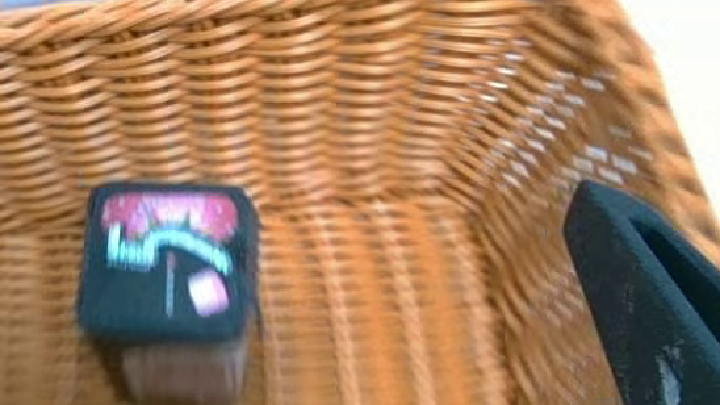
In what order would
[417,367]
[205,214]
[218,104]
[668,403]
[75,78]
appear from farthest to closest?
[417,367] → [218,104] → [75,78] → [205,214] → [668,403]

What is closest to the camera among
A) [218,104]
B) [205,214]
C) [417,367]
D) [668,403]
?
[668,403]

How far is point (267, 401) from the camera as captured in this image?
281 millimetres

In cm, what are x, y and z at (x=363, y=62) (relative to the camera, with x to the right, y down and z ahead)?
(-0.1, -4.4, 27.6)

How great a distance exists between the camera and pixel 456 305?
0.305 meters

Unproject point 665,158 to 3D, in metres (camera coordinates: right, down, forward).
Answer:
(0.078, -0.011, 0.248)

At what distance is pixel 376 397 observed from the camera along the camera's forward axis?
0.285 m

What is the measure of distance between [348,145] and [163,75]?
73 millimetres

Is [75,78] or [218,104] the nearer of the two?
[75,78]

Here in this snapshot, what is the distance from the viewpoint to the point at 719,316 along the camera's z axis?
10.1cm

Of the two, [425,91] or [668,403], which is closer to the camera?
[668,403]

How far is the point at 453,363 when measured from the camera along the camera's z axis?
11.60 inches

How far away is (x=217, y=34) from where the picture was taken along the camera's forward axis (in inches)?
9.93

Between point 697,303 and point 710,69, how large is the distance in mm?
288

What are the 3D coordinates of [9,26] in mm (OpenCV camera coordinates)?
(-101, -52, 236)

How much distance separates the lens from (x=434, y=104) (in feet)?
0.979

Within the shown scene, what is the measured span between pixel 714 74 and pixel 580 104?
0.117 m

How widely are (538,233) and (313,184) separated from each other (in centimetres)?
7.7

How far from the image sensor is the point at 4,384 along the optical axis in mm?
276

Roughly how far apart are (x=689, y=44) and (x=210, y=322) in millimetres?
243

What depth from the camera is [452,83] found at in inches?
11.51

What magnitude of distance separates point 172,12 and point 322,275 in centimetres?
10.9
